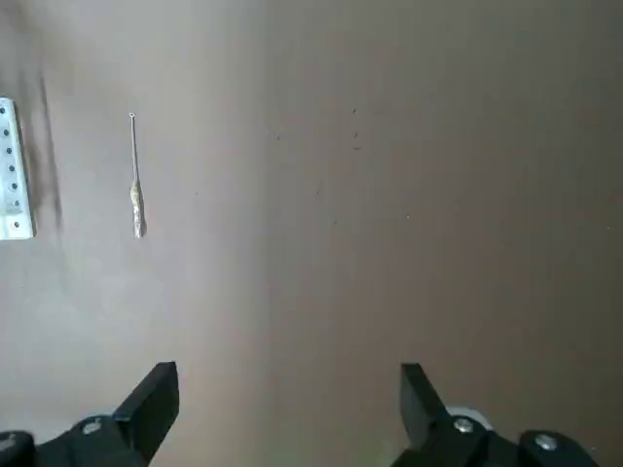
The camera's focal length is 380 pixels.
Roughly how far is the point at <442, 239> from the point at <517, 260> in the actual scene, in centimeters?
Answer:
12.5
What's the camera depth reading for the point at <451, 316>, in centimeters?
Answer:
61.4
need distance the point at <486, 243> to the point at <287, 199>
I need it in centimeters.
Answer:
32.1
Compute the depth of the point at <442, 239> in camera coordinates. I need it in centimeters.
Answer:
59.5
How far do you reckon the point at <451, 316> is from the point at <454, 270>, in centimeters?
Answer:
7.7
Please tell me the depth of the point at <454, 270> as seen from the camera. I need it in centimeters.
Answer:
60.2
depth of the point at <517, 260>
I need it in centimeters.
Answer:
59.6
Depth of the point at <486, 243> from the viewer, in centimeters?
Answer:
59.3
